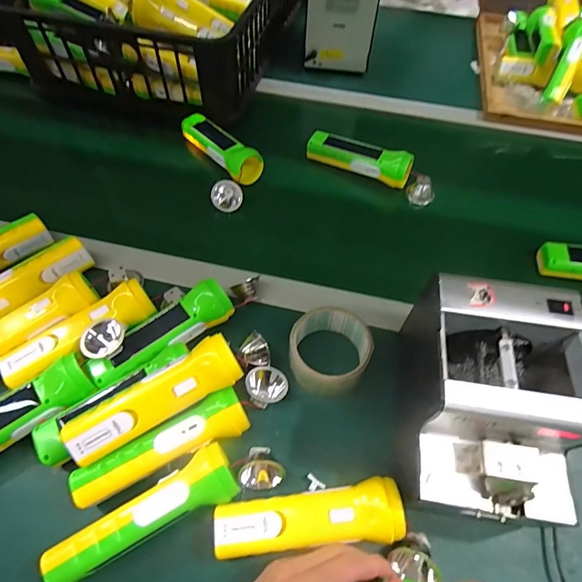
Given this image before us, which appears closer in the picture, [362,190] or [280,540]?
[280,540]

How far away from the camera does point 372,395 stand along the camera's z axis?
44.0 centimetres

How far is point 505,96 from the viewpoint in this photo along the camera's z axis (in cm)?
71.0

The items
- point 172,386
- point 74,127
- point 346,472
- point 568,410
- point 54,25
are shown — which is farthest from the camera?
point 74,127

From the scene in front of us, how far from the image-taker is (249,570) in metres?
0.354

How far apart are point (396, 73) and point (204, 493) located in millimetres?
974

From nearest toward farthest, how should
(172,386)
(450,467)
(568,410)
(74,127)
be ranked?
(568,410) < (450,467) < (172,386) < (74,127)

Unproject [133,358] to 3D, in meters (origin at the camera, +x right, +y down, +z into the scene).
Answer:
(-0.166, 0.071, 0.421)

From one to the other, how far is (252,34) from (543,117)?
532 millimetres

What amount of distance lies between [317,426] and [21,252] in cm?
42.6

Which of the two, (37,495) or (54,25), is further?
(54,25)

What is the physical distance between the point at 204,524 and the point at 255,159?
0.474m

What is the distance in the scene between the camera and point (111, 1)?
69.0 centimetres

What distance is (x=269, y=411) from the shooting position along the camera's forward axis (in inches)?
16.79

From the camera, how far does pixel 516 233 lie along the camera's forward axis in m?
1.040

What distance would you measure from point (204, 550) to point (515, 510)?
27.0cm

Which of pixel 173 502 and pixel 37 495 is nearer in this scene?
pixel 173 502

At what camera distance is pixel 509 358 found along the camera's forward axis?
12.94 inches

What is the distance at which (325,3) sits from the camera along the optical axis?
2.263 feet

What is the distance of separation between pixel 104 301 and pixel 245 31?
19.40 inches

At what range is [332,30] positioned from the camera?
0.729 meters

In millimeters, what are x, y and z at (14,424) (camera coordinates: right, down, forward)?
(-268, 129, 386)

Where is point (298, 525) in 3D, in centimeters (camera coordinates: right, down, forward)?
(0.7, 20.3, 34.6)
